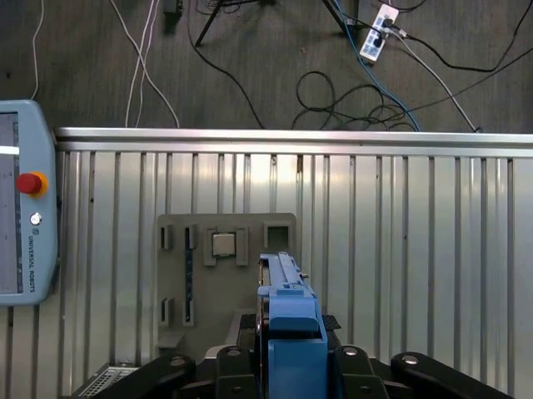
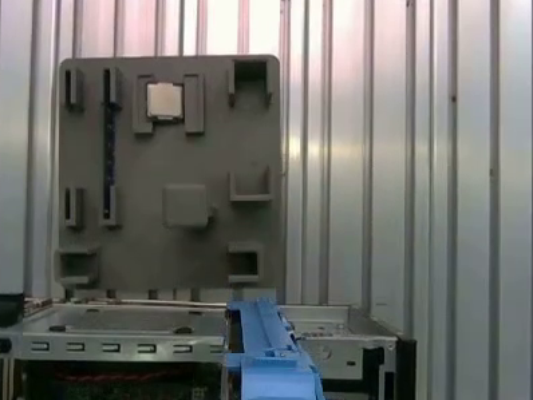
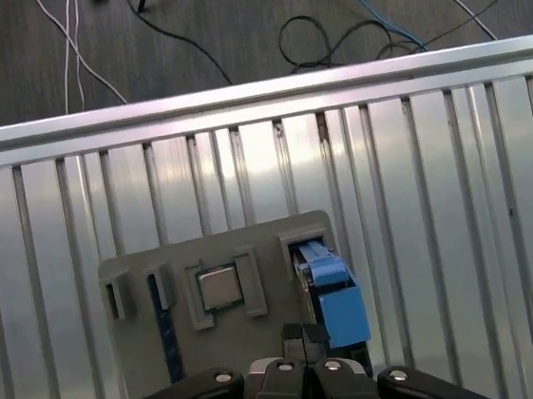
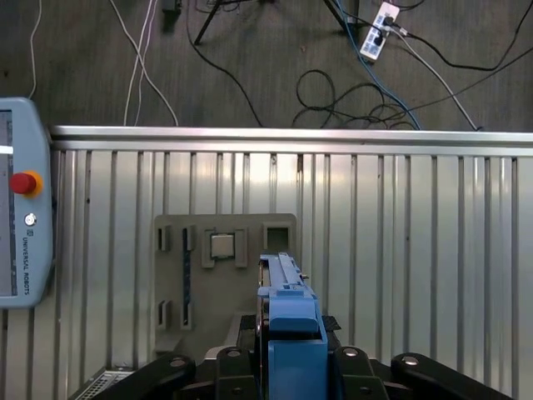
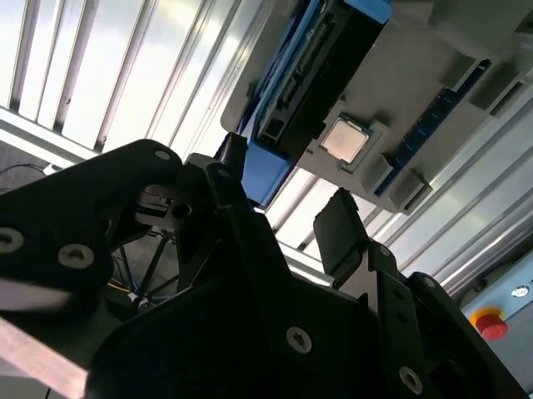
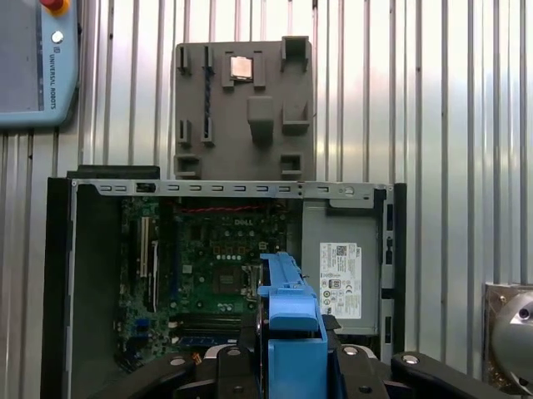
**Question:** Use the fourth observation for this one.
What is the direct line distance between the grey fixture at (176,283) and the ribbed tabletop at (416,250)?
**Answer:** 14.1in

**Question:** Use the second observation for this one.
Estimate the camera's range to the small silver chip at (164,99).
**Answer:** 19.2in

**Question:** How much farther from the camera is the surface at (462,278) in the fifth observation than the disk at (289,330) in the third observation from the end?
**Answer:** 11.0in

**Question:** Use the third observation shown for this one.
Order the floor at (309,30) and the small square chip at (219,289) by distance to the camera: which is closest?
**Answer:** the small square chip

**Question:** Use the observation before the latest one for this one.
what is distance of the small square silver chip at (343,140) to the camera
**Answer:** 11.5in

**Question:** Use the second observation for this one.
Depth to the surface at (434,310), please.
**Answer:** 19.9in

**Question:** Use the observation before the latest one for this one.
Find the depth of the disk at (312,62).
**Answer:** 5.2in

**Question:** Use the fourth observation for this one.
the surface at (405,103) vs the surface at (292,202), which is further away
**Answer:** the surface at (405,103)

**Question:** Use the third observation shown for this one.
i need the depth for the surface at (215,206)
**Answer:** 13.5in

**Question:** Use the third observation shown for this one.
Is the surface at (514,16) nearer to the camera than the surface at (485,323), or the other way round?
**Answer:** the surface at (485,323)

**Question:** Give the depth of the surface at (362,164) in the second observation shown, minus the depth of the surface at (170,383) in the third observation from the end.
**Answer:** 16.3in

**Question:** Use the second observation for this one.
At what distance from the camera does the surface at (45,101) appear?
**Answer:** 19.7in

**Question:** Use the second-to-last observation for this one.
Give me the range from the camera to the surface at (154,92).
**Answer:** 11.6in

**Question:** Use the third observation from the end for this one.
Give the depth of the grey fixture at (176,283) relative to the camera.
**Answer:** 18.9in

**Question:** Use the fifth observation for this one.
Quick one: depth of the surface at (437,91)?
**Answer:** 10.9in

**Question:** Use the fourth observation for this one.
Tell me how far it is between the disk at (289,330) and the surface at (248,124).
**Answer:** 50.1in

